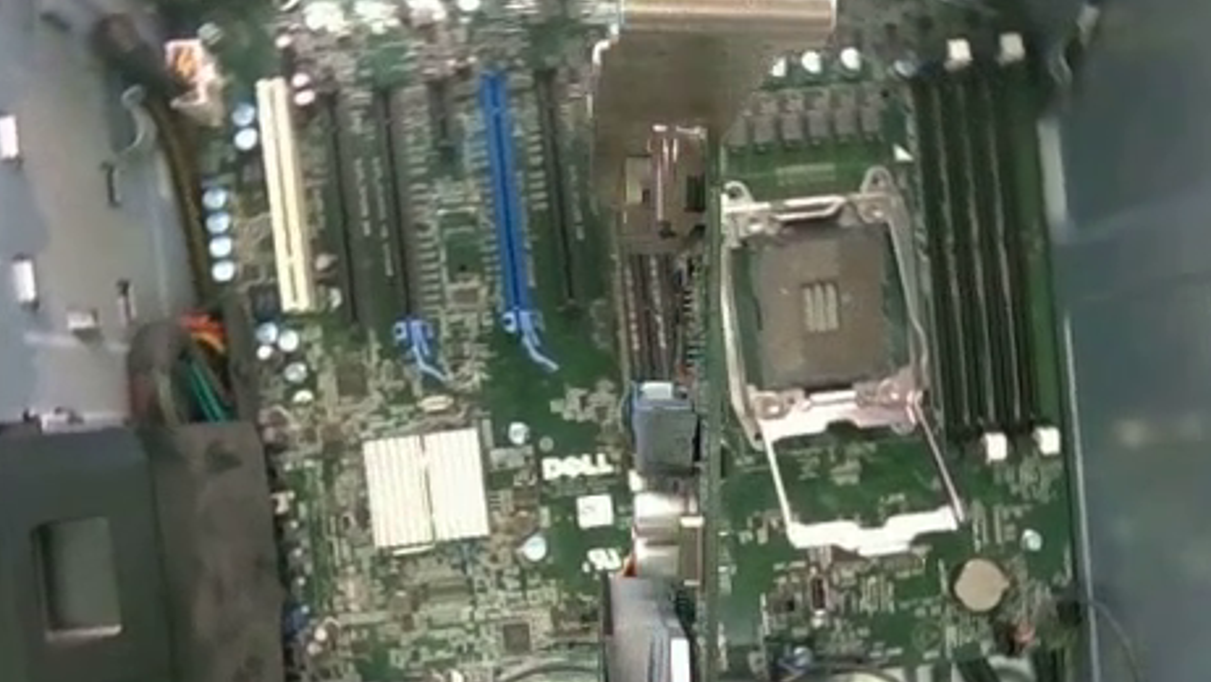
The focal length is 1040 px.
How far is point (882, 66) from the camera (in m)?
0.396
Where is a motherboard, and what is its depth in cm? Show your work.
Position in the image: (462, 334)
Endpoints: (255, 343), (1045, 242)
Apparent span = √((1045 − 255)² + (343 − 242)²) = 796 px
Real span ≈ 30.5 cm
Depth = focal length × real span / apparent span = 1040 × 30.5 / 796 = 39.8 cm
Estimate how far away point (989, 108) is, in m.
0.395
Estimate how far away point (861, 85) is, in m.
0.396
